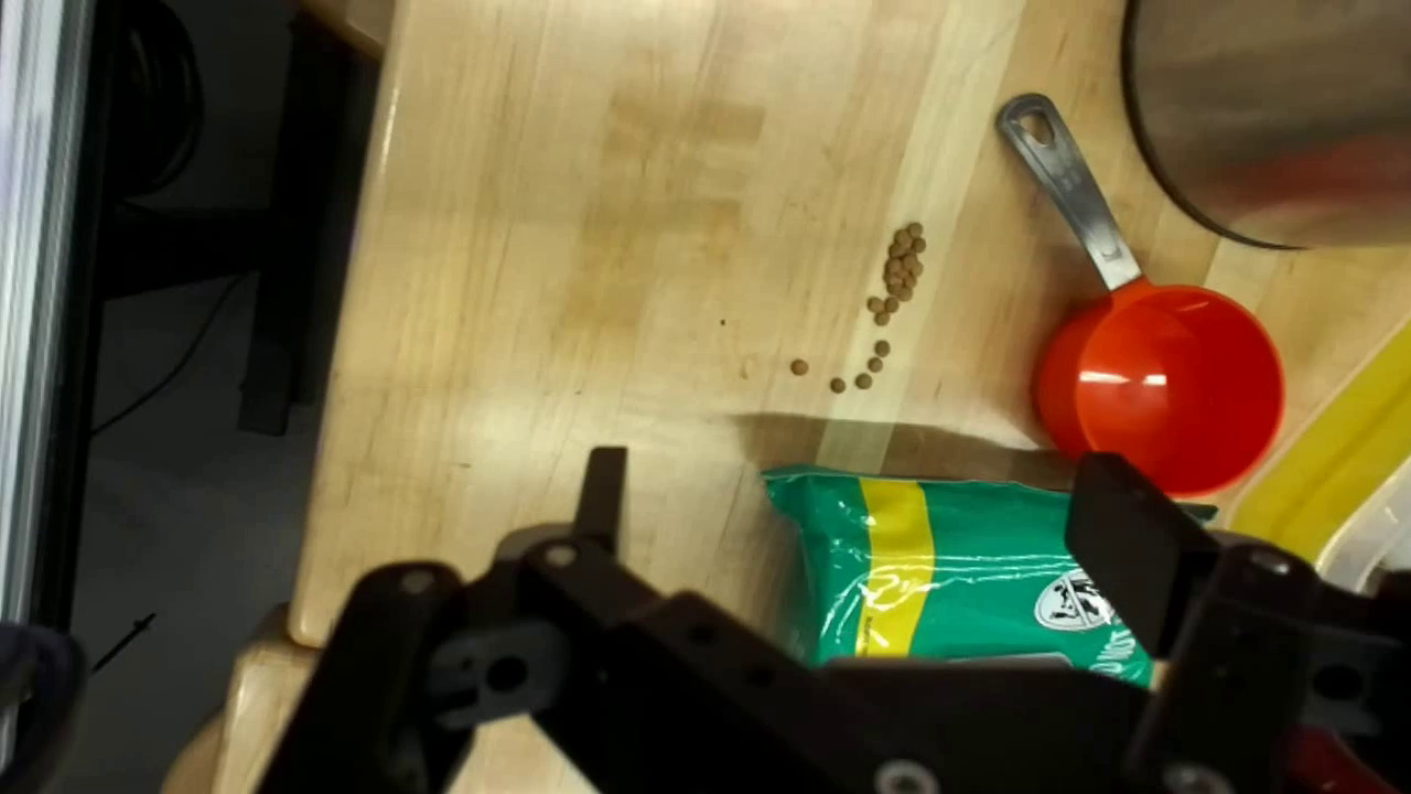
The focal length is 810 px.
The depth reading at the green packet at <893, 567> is 10.6 inches.
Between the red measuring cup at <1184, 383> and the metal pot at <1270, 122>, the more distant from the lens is the red measuring cup.
